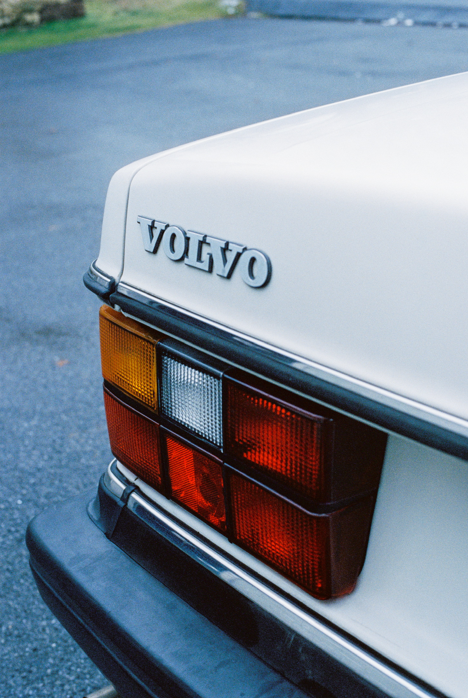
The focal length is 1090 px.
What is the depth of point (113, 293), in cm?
135.8
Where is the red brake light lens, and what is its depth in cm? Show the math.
Position in the image: (302, 537)
Opposite edges: (232, 505), (361, 565)
Size in the image = √((361 - 232)² + (565 - 505)²) = 142 px
Physical size ≈ 15.5 cm
Depth = focal length · physical size / size in the image = 1090 · 15.5 / 142 = 119.0 cm
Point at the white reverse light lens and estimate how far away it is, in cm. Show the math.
Position in the image: (191, 398)
Opposite edges: (162, 354), (221, 443)
Size in the image = √((221 - 162)² + (443 - 354)²) = 107 px
Physical size ≈ 12.3 cm
Depth = focal length · physical size / size in the image = 1090 · 12.3 / 107 = 125.3 cm
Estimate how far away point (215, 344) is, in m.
1.204
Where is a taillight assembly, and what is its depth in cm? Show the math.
Position in the image: (242, 454)
Opposite edges: (102, 352), (366, 544)
Size in the image = √((366 - 102)² + (544 - 352)²) = 326 px
Physical size ≈ 36.4 cm
Depth = focal length · physical size / size in the image = 1090 · 36.4 / 326 = 121.7 cm
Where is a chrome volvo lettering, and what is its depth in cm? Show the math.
Position in the image: (205, 252)
Opposite edges: (137, 221), (271, 273)
Size in the image = √((271 - 137)² + (273 - 221)²) = 144 px
Physical size ≈ 15.9 cm
Depth = focal length · physical size / size in the image = 1090 · 15.9 / 144 = 120.4 cm
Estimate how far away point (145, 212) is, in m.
1.300
